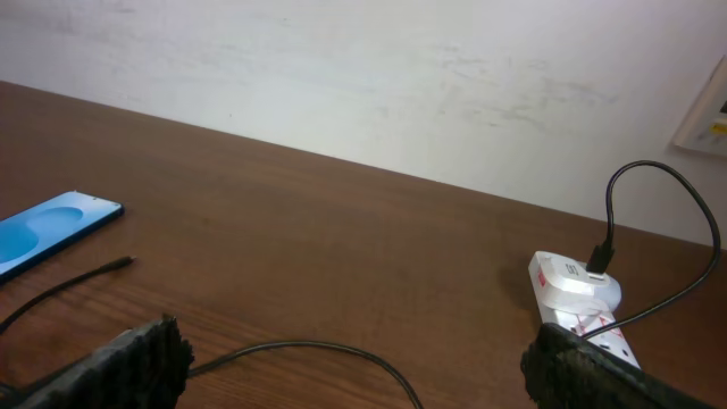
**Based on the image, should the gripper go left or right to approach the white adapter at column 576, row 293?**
right

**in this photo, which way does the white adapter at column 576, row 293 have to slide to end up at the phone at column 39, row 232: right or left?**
left

